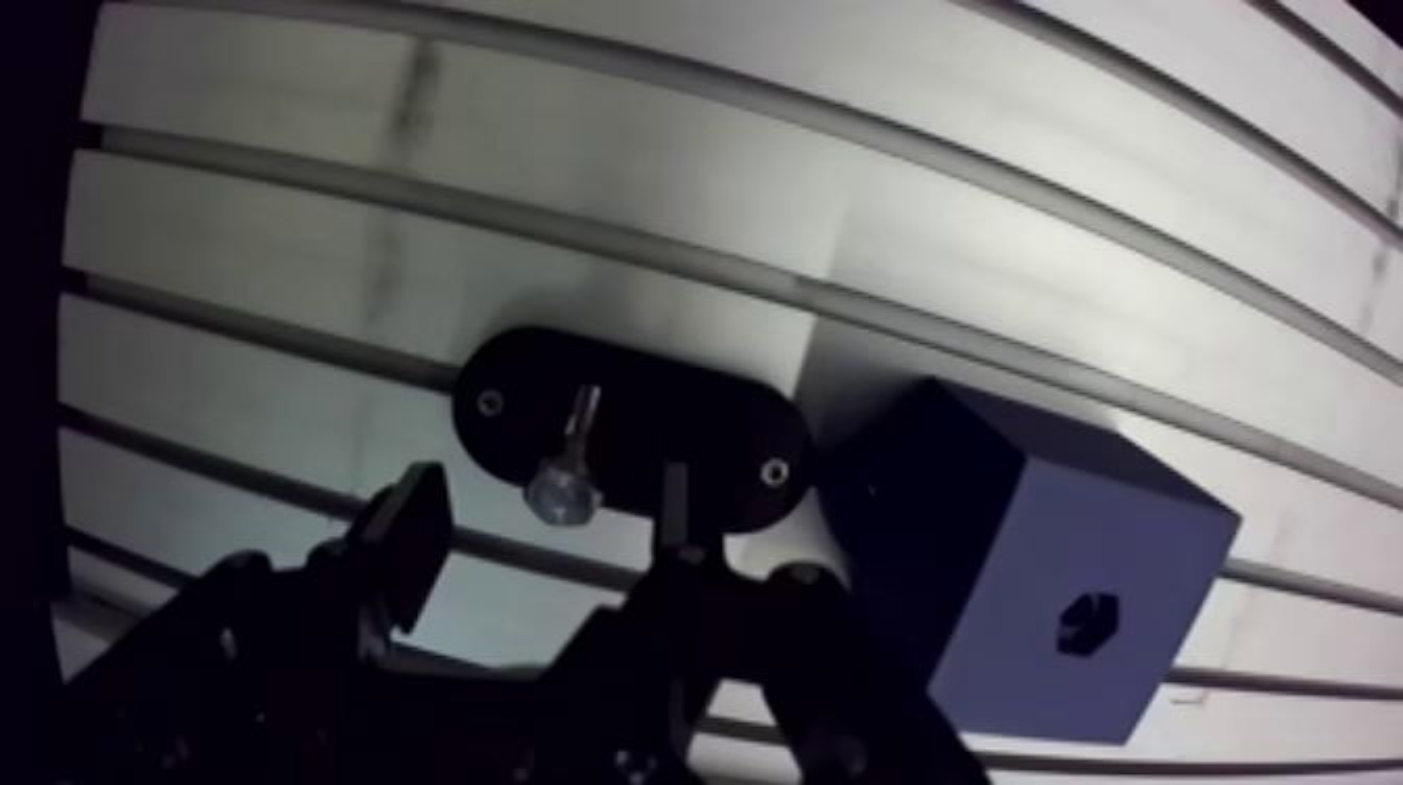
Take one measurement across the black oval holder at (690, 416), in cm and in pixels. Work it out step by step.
Physical size ≈ 10.5 cm
Opposite edges: (454, 387), (810, 476)
Size in the image = √((810 − 454)² + (476 − 387)²) = 367 px
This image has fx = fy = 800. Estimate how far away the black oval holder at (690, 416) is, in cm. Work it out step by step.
Distance = focal length × physical size / size in the image = 800 × 10.5 / 367 = 22.9 cm
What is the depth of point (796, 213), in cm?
21.6
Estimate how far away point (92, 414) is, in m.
0.229
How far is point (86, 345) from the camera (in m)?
0.216
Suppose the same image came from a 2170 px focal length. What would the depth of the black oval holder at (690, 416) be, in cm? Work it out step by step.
Distance = focal length × physical size / size in the image = 2170 × 10.5 / 367 = 62.1 cm
